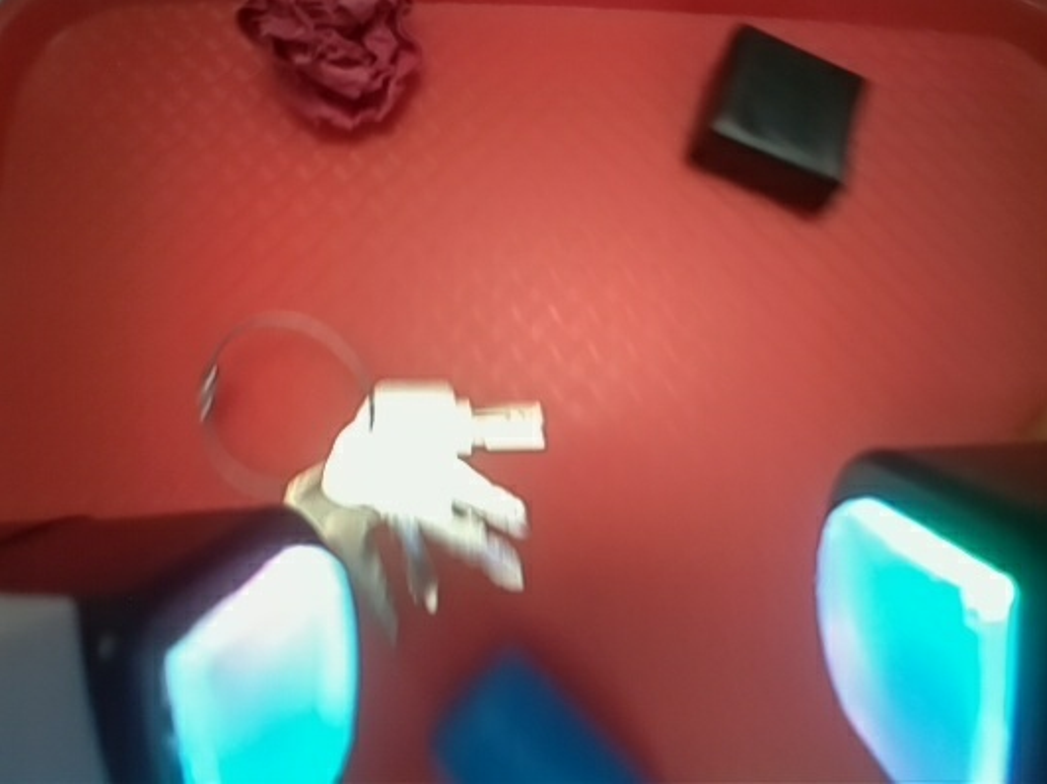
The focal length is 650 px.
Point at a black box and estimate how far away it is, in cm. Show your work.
Pixel: (773, 132)
Endpoints: (753, 187), (811, 55)
Span in pixels = sqrt((811 - 753)**2 + (187 - 55)**2) = 144 px
Real span ~ 4.7 cm
Depth = focal length * real span / span in pixels = 650 * 4.7 / 144 = 21.2 cm
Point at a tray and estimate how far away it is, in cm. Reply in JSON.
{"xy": [519, 243], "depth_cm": 20.7}
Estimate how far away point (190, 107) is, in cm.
20.7
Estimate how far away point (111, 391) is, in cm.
18.8
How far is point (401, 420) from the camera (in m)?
0.19
